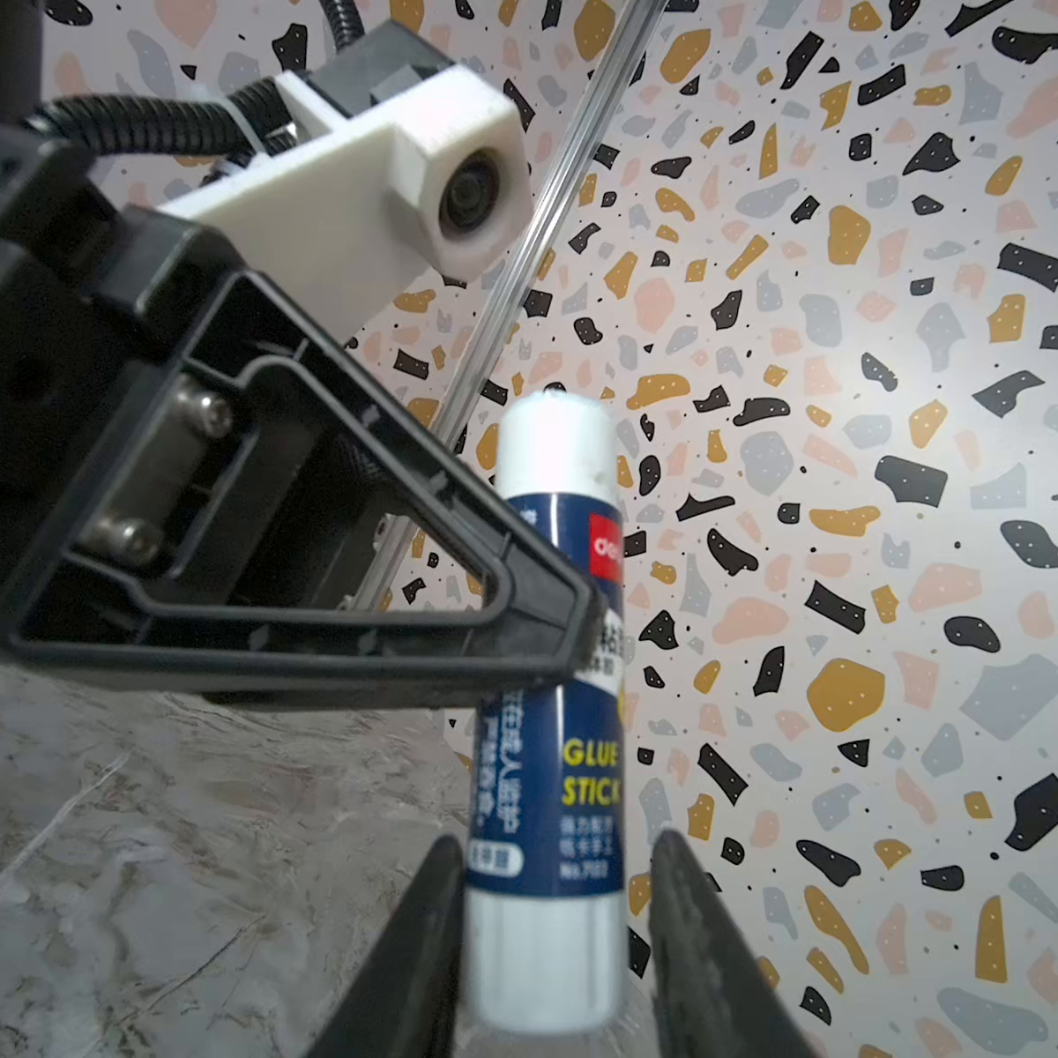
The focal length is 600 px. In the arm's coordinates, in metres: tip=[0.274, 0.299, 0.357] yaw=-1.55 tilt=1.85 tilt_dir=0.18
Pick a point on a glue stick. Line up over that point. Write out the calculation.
Glue stick: at (551, 787)
Where the gripper would land: (552, 863)
Offset right in the picture ≈ -0.007 m
Offset up in the picture ≈ -0.005 m (measured in the arm's xy plane; from this camera angle, the point appears above the landing spot)
Picture right, in the arm's axes = (cos(yaw), sin(yaw)) = (cos(-1.55), sin(-1.55)) = (0.021, -1.000)
Picture up, in the arm's axes = (-sin(yaw), cos(yaw)) = (1.000, 0.021)
Move = offset right × picture right + offset up × picture up = -0.007 × (0.021, -1.000) + (-0.005) × (1.000, 0.021) = (-0.005, 0.007) m
Goal = tip + move = (0.274, 0.299) + (-0.005, 0.007) = (0.269, 0.306) m
Distance to move = √((-0.005)² + 0.007²) = 0.009 m
Lined up before moving (within 0.02 m)? 0.009 < 0.02, so yes
